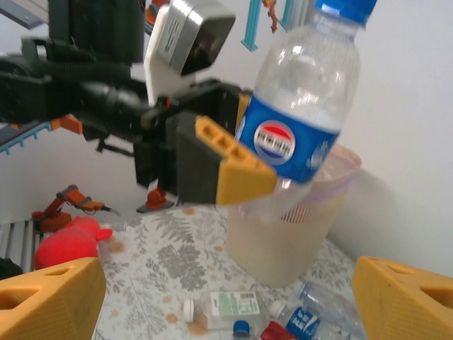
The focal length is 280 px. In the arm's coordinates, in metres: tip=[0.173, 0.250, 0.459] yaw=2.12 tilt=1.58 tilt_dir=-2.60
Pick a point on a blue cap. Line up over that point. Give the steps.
Blue cap: pixel (362, 12)
Spot straight below the gripper: below the picture
Gap right in the picture ≈ 0.057 m
Gap up in the picture ≈ 0.094 m
Picture right, in the arm's axes = (cos(yaw), sin(yaw)) = (cos(2.12), sin(2.12)) = (-0.522, 0.853)
Picture up, in the arm's axes = (-sin(yaw), cos(yaw)) = (-0.853, -0.522)
Move = gap right * picture right + gap up * picture up = 0.057 * (-0.522, 0.853) + 0.094 * (-0.853, -0.522) = (-0.110, 0.000) m
Target = tip + move = (0.173, 0.250) + (-0.110, 0.000) = (0.063, 0.250) m
Distance to move = sqrt((-0.110)^2 + 0.000^2) = 0.110 m
Lined up before the move (within 0.02 m)? 0.110 >= 0.02, so no
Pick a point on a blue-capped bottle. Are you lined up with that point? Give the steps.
Blue-capped bottle: pixel (294, 117)
Spot straight below the gripper: below the picture
Gap right in the picture ≈ 0.034 m
Gap up in the picture ≈ 0.088 m
Picture right, in the arm's axes = (cos(yaw), sin(yaw)) = (cos(2.12), sin(2.12)) = (-0.522, 0.853)
Picture up, in the arm's axes = (-sin(yaw), cos(yaw)) = (-0.853, -0.522)
Move = gap right * picture right + gap up * picture up = 0.034 * (-0.522, 0.853) + 0.088 * (-0.853, -0.522) = (-0.093, -0.017) m
Target = tip + move = (0.173, 0.250) + (-0.093, -0.017) = (0.080, 0.233) m
Distance to move = sqrt((-0.093)^2 + (-0.017)^2) = 0.095 m
Lined up (within 0.02 m)? 0.095 >= 0.02, so no
